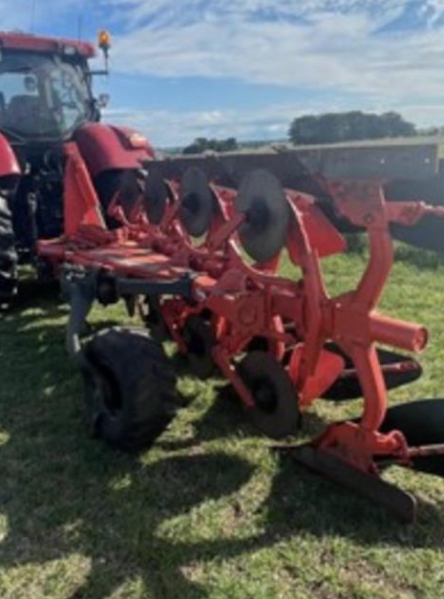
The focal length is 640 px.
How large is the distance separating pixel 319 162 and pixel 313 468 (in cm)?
130

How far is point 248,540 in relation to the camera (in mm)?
2525

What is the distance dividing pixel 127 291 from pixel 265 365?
887 millimetres

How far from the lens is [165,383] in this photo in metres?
2.98

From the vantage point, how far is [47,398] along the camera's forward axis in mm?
3930

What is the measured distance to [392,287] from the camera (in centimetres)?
647

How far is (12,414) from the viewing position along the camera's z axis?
3750 mm

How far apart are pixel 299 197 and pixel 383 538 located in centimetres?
146

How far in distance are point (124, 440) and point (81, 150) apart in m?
3.84

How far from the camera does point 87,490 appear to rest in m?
2.91

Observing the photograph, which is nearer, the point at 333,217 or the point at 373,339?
the point at 373,339

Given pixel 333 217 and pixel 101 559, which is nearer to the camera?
pixel 101 559

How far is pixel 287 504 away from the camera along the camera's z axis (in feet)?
8.95

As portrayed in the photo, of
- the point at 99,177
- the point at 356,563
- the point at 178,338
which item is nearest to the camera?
the point at 356,563

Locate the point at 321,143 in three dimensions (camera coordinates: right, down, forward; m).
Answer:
(0.48, -0.75, 3.05)

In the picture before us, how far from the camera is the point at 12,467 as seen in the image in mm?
3132

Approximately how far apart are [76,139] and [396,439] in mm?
4777

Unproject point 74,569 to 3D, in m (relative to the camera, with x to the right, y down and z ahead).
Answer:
(-0.55, 1.01, 2.40)

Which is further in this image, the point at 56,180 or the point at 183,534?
the point at 56,180

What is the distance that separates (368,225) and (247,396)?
1020 millimetres

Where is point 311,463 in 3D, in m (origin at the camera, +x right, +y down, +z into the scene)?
(0.39, 0.71, 2.79)

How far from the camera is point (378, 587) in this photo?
2252mm

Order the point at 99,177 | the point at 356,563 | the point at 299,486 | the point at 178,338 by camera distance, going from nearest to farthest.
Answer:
the point at 356,563 → the point at 299,486 → the point at 178,338 → the point at 99,177
